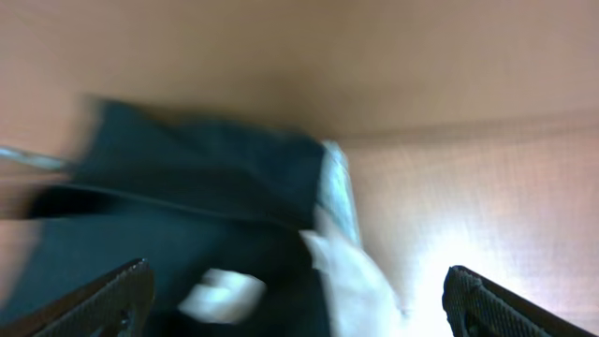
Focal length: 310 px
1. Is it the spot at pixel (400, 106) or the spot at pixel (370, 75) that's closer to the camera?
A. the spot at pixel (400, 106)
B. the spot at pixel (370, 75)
B.
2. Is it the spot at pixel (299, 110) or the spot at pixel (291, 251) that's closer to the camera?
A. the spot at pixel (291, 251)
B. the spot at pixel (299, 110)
A.
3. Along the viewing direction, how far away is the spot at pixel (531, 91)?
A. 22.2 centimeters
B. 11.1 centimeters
A.
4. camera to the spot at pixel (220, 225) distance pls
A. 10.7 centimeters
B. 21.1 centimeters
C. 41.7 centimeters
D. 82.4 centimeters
B.
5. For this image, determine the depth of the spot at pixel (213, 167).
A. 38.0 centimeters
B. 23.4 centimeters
B.
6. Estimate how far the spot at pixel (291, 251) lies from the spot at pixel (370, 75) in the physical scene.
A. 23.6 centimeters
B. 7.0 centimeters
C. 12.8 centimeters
C.
